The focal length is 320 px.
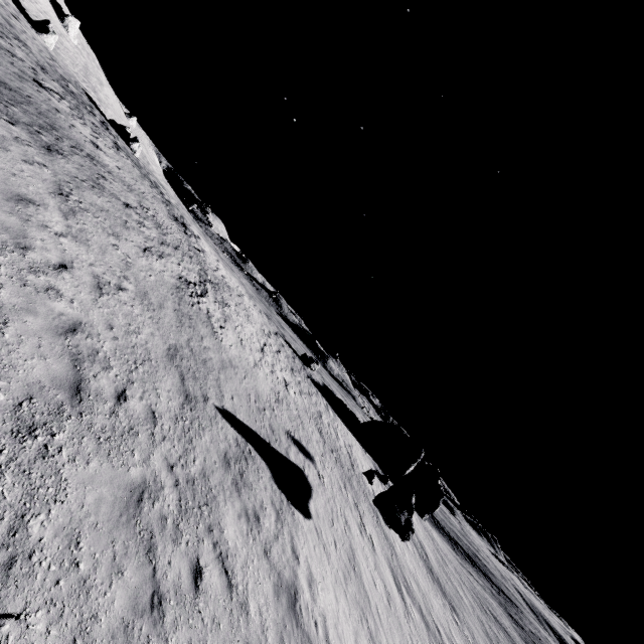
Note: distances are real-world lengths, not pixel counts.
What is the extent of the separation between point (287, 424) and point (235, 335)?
603 centimetres

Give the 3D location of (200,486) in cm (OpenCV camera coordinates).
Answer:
(-313, 425, 832)

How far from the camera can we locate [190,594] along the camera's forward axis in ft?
19.9

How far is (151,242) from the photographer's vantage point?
51.2 feet

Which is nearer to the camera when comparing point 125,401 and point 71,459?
point 71,459

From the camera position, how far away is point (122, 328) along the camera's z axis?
30.7 ft

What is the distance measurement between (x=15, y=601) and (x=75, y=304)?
20.5 ft

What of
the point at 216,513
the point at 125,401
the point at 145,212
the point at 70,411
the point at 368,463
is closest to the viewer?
the point at 70,411

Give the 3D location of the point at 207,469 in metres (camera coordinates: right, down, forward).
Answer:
(-3.22, 4.15, 9.07)

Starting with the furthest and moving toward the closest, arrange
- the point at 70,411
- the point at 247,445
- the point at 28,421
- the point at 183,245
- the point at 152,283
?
the point at 183,245 → the point at 152,283 → the point at 247,445 → the point at 70,411 → the point at 28,421

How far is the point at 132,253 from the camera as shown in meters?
13.1

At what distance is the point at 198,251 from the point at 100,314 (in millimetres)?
17364

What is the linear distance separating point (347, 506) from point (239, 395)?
1085 centimetres

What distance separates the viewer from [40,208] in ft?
30.0

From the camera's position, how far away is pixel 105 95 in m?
61.5

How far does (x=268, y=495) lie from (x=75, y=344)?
7.78 m

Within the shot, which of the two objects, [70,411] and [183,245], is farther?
[183,245]

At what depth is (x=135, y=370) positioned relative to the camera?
8.75 m

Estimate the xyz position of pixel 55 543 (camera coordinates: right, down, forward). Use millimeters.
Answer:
(-3794, 3163, 4590)

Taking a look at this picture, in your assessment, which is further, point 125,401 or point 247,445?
point 247,445

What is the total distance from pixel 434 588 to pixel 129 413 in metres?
36.9

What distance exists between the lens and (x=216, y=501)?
8.52 m

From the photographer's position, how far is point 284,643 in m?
7.65
